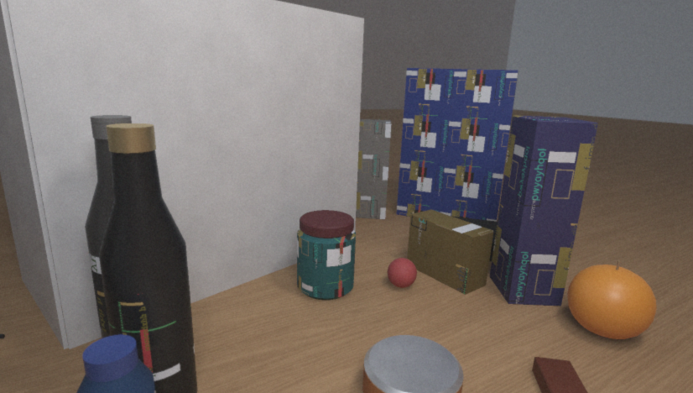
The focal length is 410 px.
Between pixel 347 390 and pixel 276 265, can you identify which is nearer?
pixel 347 390

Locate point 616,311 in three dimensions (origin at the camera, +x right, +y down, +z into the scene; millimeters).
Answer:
(279, 119, 421)

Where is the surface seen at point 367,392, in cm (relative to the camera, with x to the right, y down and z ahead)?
(1.7, 16.5, 34.2)

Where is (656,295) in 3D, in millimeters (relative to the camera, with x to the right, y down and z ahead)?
(423, 134, 556)

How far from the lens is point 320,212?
0.534 m

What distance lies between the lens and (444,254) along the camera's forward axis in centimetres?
55.7

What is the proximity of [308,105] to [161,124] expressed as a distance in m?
0.205

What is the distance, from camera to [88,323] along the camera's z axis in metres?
0.412

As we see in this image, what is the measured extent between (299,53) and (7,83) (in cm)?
31.0

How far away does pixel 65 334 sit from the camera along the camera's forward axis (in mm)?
401

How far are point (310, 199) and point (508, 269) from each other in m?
0.289

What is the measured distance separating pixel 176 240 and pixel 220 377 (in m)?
0.150

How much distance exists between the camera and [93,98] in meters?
0.374

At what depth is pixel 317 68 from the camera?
0.563m

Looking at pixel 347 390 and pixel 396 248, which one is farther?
pixel 396 248

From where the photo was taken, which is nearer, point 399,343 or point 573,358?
point 399,343

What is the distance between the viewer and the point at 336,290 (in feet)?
1.659

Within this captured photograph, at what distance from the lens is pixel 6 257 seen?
1.960 feet

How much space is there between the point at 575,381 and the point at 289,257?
0.381m

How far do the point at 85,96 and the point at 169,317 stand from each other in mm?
220

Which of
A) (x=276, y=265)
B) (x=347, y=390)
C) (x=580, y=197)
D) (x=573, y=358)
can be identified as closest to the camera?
(x=347, y=390)

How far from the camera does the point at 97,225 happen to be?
1.110ft

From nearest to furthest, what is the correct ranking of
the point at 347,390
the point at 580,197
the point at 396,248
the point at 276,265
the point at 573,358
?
1. the point at 347,390
2. the point at 573,358
3. the point at 580,197
4. the point at 276,265
5. the point at 396,248
